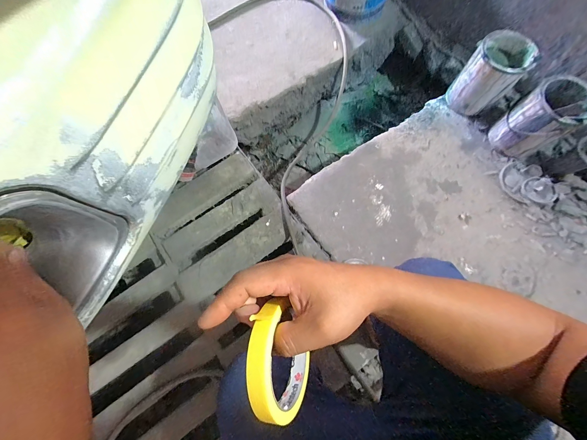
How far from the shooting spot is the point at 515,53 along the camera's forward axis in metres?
0.820

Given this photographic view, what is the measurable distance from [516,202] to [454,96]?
43.4 cm

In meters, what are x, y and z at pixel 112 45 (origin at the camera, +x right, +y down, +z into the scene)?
(-0.101, -0.097, 0.141)

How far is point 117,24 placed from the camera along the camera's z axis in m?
0.140

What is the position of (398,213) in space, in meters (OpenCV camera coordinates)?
(0.345, -0.021, 0.830)

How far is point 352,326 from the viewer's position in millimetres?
192

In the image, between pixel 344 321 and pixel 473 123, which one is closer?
pixel 344 321

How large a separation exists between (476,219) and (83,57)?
3.236ft

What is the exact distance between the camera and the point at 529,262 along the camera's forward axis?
0.776m

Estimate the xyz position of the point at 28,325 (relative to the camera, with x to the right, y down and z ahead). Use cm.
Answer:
(-15.4, 6.1, 14.6)

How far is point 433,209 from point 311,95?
0.693 m

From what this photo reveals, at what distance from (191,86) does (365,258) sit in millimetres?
700

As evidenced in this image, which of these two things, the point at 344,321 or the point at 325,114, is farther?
the point at 325,114

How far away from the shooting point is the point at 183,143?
9.02 inches

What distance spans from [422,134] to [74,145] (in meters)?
1.015

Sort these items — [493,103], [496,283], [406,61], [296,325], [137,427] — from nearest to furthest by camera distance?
[296,325] < [137,427] < [496,283] < [493,103] < [406,61]

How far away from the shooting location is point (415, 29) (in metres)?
1.097

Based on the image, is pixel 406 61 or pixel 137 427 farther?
pixel 406 61

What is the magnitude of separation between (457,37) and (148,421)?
170.6 centimetres

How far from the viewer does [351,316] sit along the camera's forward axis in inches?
7.58

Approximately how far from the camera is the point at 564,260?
753 millimetres

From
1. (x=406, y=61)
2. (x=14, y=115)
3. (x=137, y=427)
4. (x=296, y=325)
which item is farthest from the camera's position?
(x=406, y=61)

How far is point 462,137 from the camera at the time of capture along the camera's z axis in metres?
0.925
